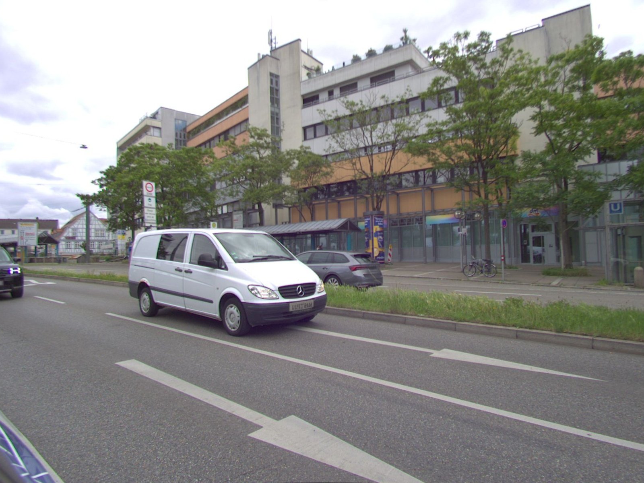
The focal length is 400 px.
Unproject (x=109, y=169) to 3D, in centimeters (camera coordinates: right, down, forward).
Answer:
(-2358, -774, 4478)

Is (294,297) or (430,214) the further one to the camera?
(430,214)

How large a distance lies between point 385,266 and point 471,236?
2456cm

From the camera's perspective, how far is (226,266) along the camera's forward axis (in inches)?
290

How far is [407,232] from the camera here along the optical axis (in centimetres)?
3752

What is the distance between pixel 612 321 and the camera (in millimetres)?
5863

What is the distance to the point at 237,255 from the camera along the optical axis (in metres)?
7.89

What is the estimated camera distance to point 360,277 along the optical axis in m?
12.1

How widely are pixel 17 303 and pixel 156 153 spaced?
31.1 metres

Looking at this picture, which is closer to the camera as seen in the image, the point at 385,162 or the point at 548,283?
the point at 548,283

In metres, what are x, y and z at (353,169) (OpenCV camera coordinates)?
(3.28, -7.12, 40.93)

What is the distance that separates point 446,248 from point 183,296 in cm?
3073

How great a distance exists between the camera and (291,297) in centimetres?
777

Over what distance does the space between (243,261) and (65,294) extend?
9.69 m

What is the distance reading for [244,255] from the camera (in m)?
8.00

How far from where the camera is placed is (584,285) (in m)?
16.8

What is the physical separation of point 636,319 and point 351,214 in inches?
1388

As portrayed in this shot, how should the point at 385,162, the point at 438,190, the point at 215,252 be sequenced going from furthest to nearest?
the point at 385,162 > the point at 438,190 > the point at 215,252

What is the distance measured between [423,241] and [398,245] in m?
2.43

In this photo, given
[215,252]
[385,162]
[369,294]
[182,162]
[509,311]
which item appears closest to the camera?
[509,311]

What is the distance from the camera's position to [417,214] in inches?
1382

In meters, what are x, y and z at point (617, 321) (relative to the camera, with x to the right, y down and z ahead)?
(4.33, 1.15, 5.85)

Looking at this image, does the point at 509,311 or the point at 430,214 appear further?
the point at 430,214
